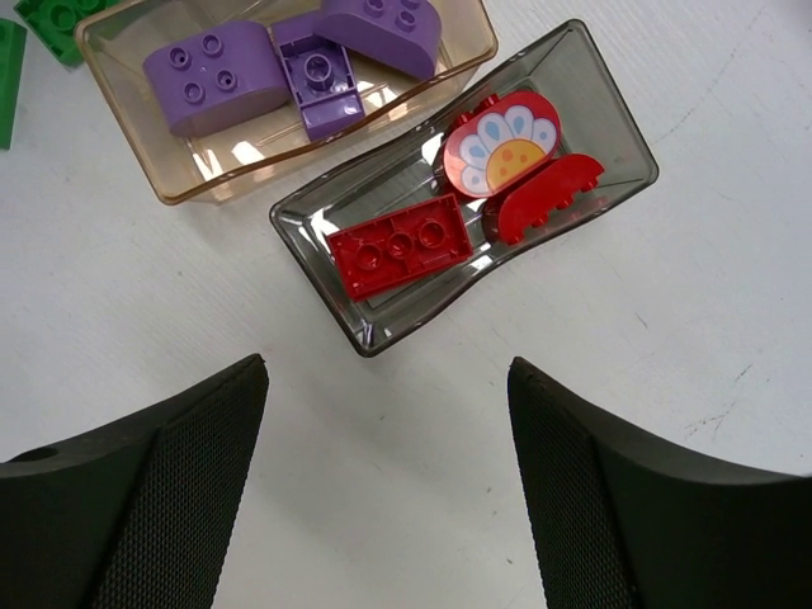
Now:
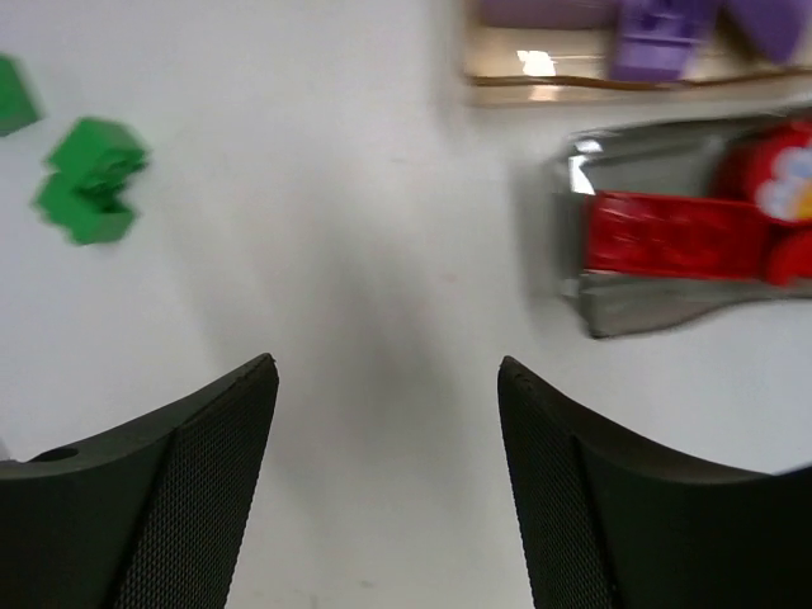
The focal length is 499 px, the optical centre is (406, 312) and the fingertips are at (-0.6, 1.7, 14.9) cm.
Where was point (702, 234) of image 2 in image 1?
[427, 232]
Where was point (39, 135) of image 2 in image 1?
out of view
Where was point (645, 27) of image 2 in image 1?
[317, 90]
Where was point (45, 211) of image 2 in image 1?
out of view
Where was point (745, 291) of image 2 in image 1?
[493, 257]
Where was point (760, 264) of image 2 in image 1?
[494, 232]
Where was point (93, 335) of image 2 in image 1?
out of view
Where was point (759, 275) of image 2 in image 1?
[497, 241]
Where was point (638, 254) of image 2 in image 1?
[386, 270]
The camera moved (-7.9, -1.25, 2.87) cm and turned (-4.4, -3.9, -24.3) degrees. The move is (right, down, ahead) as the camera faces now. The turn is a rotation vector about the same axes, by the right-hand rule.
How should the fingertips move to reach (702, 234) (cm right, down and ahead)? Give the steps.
Match in image 1: (427, 232)
Lens distortion: small
Without the rotation = (427, 232) rotated by (4.4, 3.9, 24.3) degrees = (501, 216)
Parallax in x = 501 - 702 = -201 px
Pixels from centre = 501 - 406 = 95 px
Depth = (focal length × move right - pixels from centre × move ahead) / parallax = (499 × (-7.9) - 95 × 2.87) / (-201) = (-3942.1 - 272.65) / (-201) = -4214.75 / (-201) = 21.0 cm
Right of the camera ≈ 12.7 cm
Down from the camera ≈ -3.3 cm
Offset = (right, down, depth) - fingertips = (12.7, -3.3, 21.0) - (-0.6, 1.7, 14.9) = (13.3, -5.0, 6.1) cm
Between the fingers? no
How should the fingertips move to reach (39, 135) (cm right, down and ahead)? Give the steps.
Match in image 1: out of view, so can't triangulate
Depth by eye ≈ 26.6 cm
Right of the camera ≈ -19.8 cm
Down from the camera ≈ -9.6 cm
Offset = (right, down, depth) - fingertips = (-19.8, -9.6, 26.6) - (-0.6, 1.7, 14.9) = (-19.2, -11.3, 11.7) cm
Between the fingers? no
